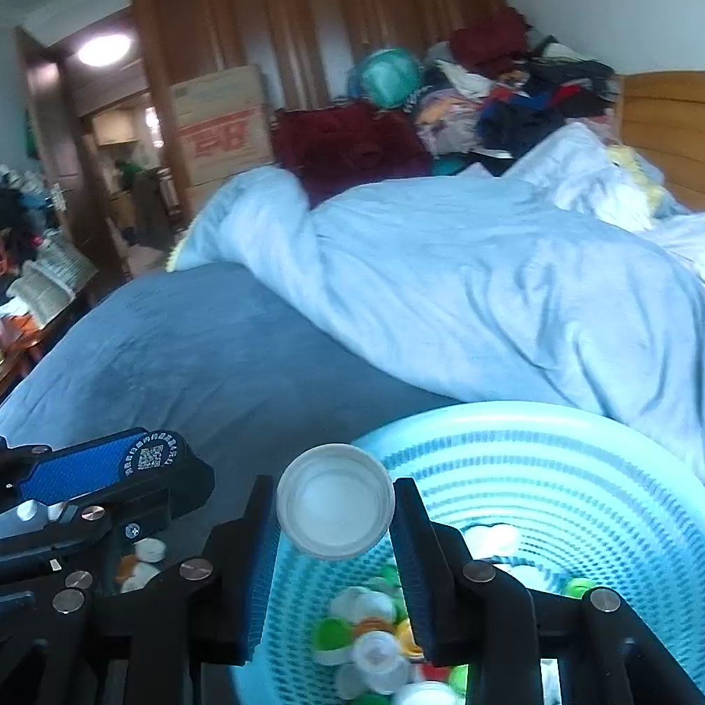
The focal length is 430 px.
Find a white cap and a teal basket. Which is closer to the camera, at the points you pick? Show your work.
White cap: pixel (333, 491), depth ≈ 11.5 cm
Teal basket: pixel (600, 504), depth ≈ 31.7 cm
Comparison: 11.5 < 31.7
Closer: white cap
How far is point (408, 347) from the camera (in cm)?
63.6
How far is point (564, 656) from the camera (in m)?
0.061
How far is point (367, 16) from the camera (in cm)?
156.0
